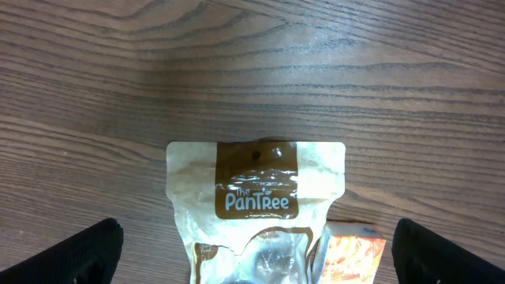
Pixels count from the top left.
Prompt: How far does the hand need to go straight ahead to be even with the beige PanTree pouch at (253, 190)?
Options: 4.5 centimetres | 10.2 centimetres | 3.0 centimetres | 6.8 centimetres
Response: 10.2 centimetres

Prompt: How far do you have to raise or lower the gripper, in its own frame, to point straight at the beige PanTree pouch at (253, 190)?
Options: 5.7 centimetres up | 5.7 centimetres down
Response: 5.7 centimetres down

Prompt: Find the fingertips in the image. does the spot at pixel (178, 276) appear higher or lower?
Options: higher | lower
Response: lower

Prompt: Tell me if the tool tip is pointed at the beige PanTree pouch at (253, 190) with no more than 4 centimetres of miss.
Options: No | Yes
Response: No

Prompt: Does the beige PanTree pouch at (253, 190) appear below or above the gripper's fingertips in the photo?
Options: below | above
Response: above

